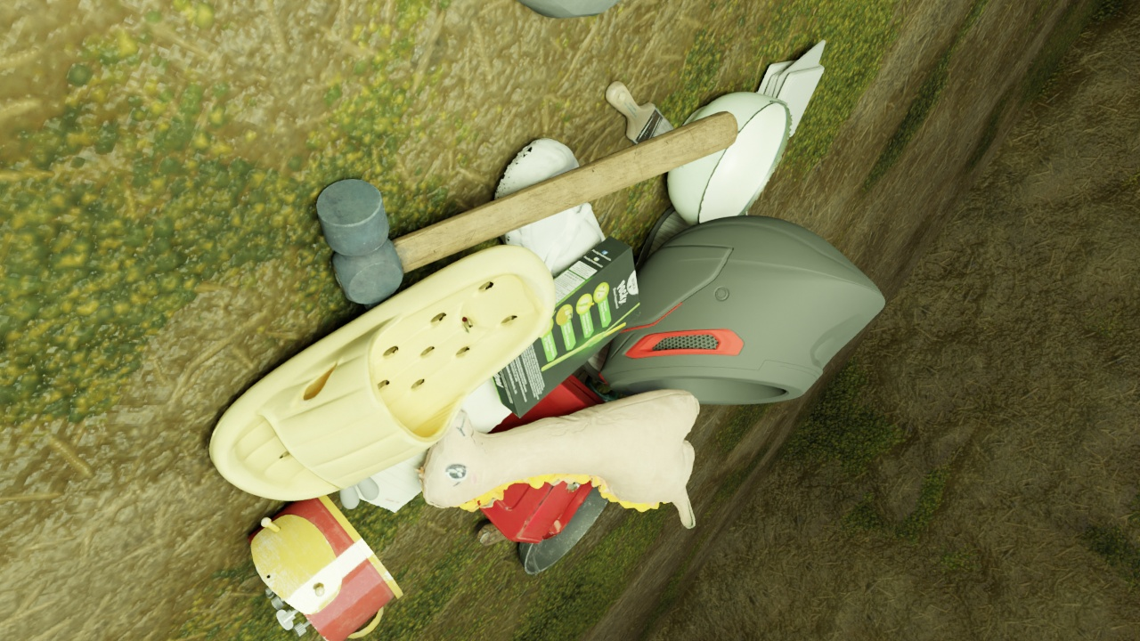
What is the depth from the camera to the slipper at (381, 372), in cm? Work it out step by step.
Edge pixels: (224, 478), (552, 280)
Actual size across the line of sight ≈ 25.9 cm
Size in the image = √((552 - 224)² + (478 - 280)²) = 383 px
Focal length ≈ 820 px
Depth = focal length · actual size / size in the image = 820 · 25.9 / 383 = 55.5 cm
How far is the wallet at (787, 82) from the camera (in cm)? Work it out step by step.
Edge pixels: (825, 41), (789, 136)
Actual size across the line of sight ≈ 11.5 cm
Size in the image = √((825 - 789)² + (136 - 41)²) = 102 px
Depth = focal length · actual size / size in the image = 820 · 11.5 / 102 = 92.5 cm
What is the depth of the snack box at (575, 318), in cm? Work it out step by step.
Edge pixels: (632, 255), (497, 392)
Actual size across the line of sight ≈ 15.9 cm
Size in the image = √((632 - 497)² + (392 - 255)²) = 192 px
Depth = focal length · actual size / size in the image = 820 · 15.9 / 192 = 67.9 cm
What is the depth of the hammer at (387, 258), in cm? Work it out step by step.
Edge pixels: (317, 211), (736, 137)
Actual size across the line of sight ≈ 30.7 cm
Size in the image = √((736 - 317)² + (211 - 137)²) = 425 px
Depth = focal length · actual size / size in the image = 820 · 30.7 / 425 = 59.2 cm
